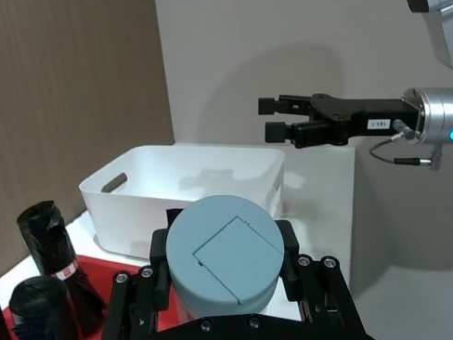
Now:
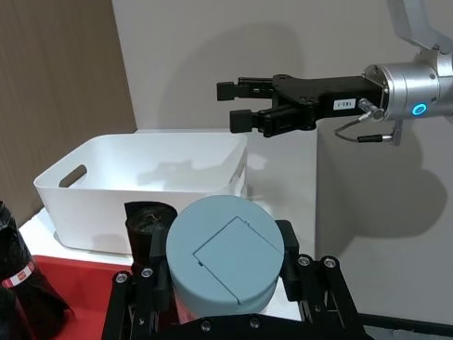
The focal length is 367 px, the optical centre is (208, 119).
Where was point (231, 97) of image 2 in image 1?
[271, 111]
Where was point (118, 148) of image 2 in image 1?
[158, 159]
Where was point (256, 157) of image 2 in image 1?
[293, 176]
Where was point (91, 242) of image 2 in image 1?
[128, 248]
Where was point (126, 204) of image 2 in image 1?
[168, 211]
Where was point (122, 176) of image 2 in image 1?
[160, 186]
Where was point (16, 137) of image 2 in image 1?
[64, 144]
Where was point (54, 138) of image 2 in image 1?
[98, 146]
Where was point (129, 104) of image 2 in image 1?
[169, 117]
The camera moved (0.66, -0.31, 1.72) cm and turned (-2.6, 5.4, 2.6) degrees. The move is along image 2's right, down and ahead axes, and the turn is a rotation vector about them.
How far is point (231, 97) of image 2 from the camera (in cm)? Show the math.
Same point in image 1: (271, 111)
Lens distortion: small
Without the rotation = (271, 111) rotated by (2.6, -5.4, -2.6) degrees = (235, 92)
Disparity in y = 92 − 97 = -5 px, too small to triangulate
Depth by eye ≈ 38.1 cm
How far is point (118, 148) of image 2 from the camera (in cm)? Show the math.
Same point in image 1: (158, 159)
Lens distortion: small
Without the rotation = (158, 159) rotated by (2.6, -5.4, -2.6) degrees = (124, 146)
Disparity in x = 124 − 118 = 6 px, too small to triangulate
Depth by eye ≈ 68.4 cm
